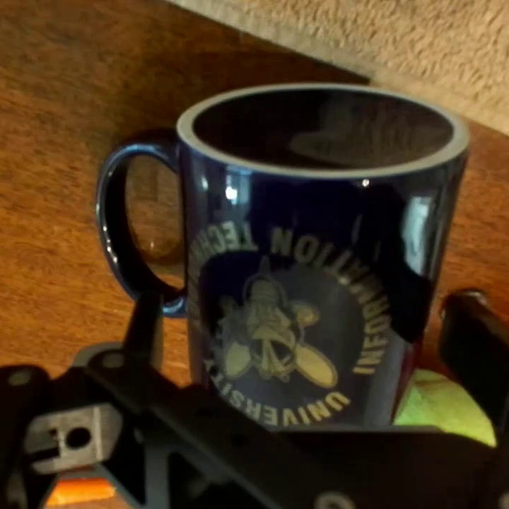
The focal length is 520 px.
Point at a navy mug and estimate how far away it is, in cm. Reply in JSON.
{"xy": [319, 165], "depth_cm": 12.4}
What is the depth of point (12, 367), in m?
0.11
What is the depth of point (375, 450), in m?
0.09
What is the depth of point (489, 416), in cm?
13.3
